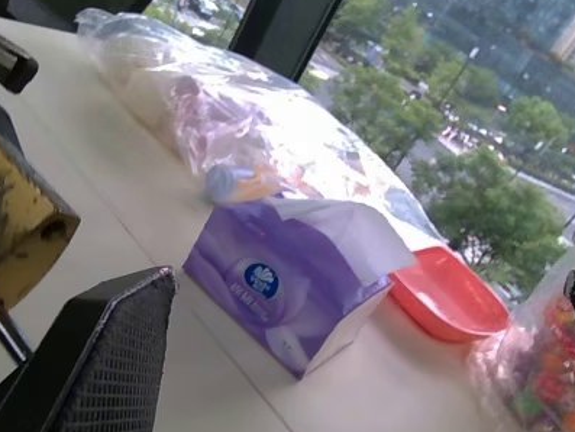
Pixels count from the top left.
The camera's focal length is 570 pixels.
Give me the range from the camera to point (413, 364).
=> Point (413, 364) sits about 0.46 m away.
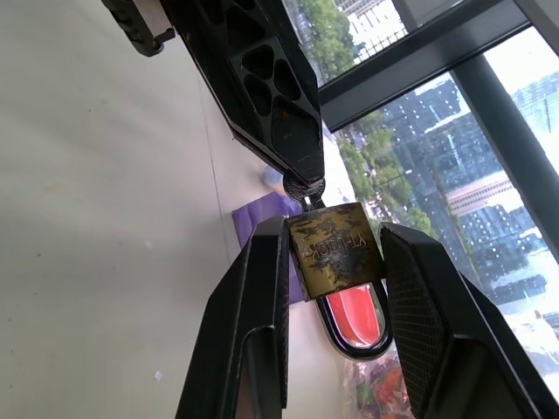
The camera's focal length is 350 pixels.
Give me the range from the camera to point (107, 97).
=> Point (107, 97) sits about 0.26 m away.
